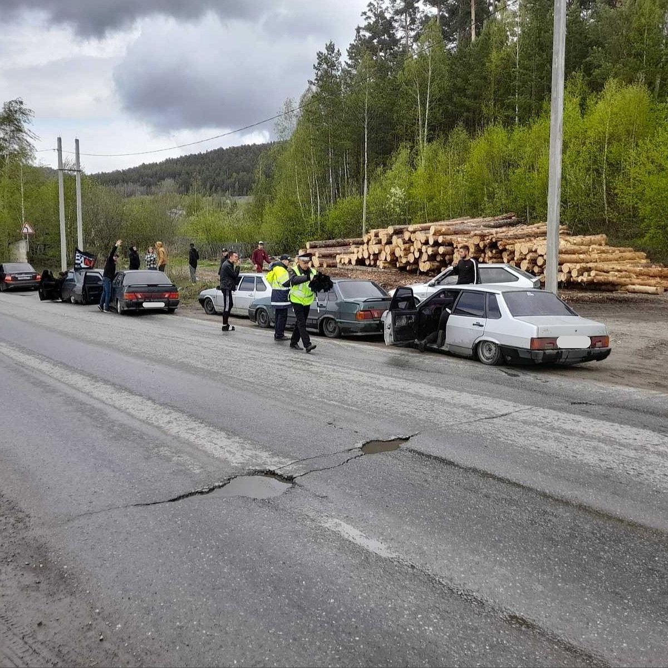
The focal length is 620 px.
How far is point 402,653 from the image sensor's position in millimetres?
2705

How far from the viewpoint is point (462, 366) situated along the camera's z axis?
10.0 meters

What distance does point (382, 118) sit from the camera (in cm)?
4822

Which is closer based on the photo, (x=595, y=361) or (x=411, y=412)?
(x=411, y=412)

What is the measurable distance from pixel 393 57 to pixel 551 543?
52.8 m

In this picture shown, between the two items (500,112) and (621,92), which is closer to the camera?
(621,92)

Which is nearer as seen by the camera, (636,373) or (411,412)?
(411,412)

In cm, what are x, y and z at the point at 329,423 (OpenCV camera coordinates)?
(-5, 92, 633)

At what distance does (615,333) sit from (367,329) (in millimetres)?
5436

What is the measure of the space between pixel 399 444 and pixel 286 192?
2080 inches

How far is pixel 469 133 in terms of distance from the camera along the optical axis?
46.4m

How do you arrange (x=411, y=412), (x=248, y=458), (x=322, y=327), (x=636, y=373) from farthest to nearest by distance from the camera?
1. (x=322, y=327)
2. (x=636, y=373)
3. (x=411, y=412)
4. (x=248, y=458)

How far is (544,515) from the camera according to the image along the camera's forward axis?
4133 millimetres

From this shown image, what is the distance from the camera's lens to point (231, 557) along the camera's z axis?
354 cm

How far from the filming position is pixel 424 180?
37531 millimetres

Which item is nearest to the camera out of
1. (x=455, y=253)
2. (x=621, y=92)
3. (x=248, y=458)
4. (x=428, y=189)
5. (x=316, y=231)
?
(x=248, y=458)

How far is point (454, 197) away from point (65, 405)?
31.2m

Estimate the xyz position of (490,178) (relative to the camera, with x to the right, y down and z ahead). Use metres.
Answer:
(8.70, -8.67, 34.28)

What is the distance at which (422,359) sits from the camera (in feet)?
35.2

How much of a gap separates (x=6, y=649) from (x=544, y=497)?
3.42 metres

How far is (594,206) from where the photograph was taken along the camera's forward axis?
29797 millimetres

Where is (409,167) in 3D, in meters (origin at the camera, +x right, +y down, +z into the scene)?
(5.19, -11.42, 42.28)

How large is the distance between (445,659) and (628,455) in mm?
3445
